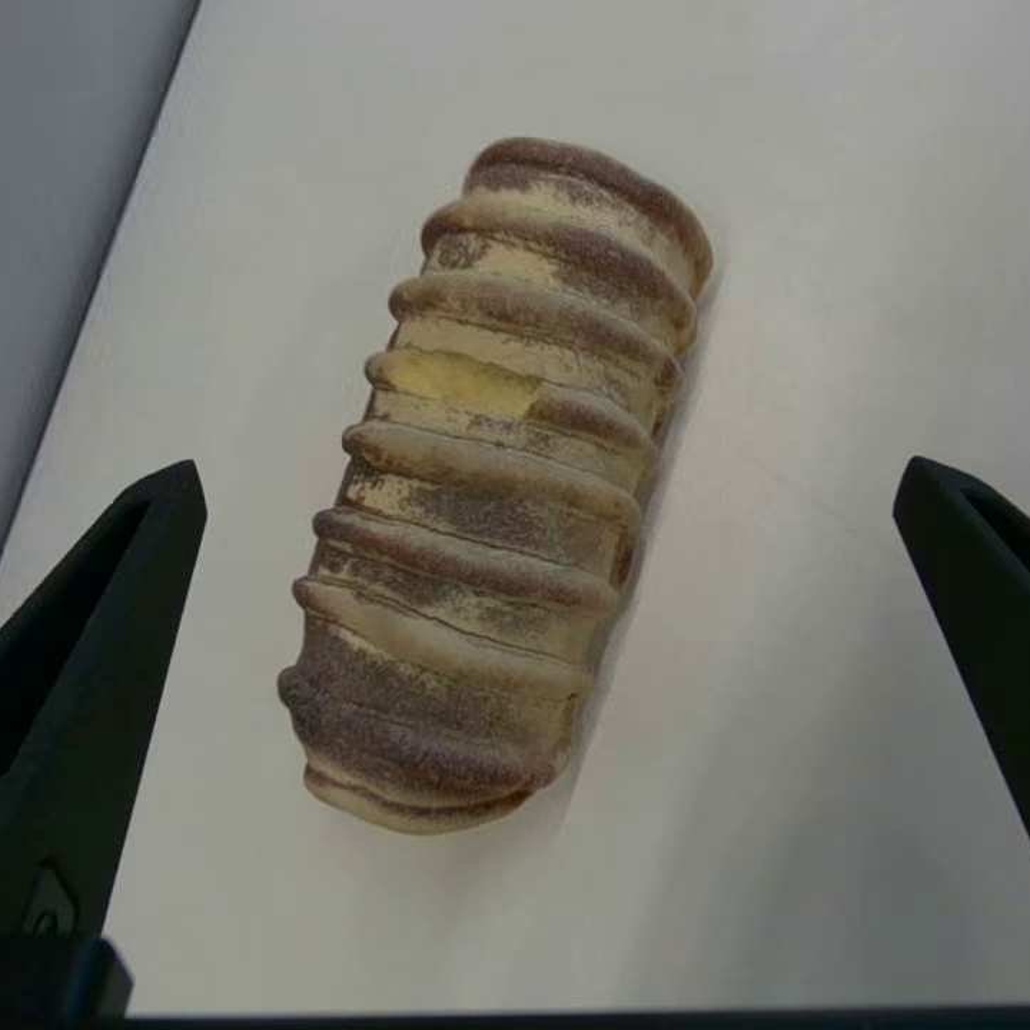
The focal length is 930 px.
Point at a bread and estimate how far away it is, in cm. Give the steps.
Position in the image: (457, 591)
Edges: (379, 824), (602, 155)
Size in pixels = √((602 − 379)² + (824 − 155)²) = 705 px
Real size ≈ 14.5 cm
Depth = focal length × real size ÷ size in pixels = 930 × 14.5 ÷ 705 = 19.1 cm
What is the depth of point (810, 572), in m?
0.203
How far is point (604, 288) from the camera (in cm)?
18.6
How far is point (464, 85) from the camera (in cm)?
24.3
